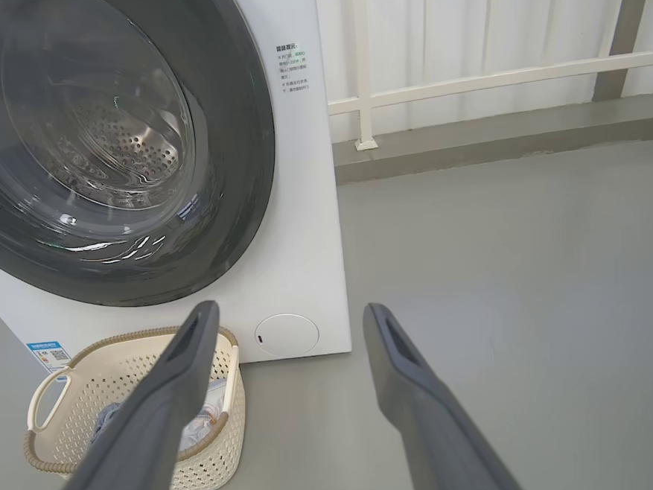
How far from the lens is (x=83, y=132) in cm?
43.7

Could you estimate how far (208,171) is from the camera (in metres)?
0.416

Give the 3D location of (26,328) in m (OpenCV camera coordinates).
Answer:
(-0.497, 0.139, 0.545)

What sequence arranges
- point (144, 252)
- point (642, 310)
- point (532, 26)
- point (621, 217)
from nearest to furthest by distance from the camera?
point (144, 252) < point (642, 310) < point (621, 217) < point (532, 26)

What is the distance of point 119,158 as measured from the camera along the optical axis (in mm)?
459

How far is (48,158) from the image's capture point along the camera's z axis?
456 millimetres

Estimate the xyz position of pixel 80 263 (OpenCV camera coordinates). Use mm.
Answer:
(-327, 24, 452)

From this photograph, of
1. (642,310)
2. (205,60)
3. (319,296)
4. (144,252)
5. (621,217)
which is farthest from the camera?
(621,217)

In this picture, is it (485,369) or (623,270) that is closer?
(485,369)

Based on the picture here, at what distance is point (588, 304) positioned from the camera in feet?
2.244

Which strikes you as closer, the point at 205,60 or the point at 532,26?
the point at 205,60

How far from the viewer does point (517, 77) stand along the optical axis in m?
1.153

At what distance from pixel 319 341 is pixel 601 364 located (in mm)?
416

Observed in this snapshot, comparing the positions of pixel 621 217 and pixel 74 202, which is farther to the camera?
pixel 621 217

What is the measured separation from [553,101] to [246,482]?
4.788 ft

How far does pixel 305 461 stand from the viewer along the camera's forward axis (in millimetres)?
498

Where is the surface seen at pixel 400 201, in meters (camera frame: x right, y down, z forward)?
(0.204, -0.123, 1.090)

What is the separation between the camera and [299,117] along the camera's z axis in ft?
1.330

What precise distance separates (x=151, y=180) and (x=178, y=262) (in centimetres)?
12.1

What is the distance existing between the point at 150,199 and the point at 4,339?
2.193 feet

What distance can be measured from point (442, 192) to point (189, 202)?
825 millimetres

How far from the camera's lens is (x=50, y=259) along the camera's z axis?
17.58 inches

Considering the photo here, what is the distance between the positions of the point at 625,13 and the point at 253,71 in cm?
128.4
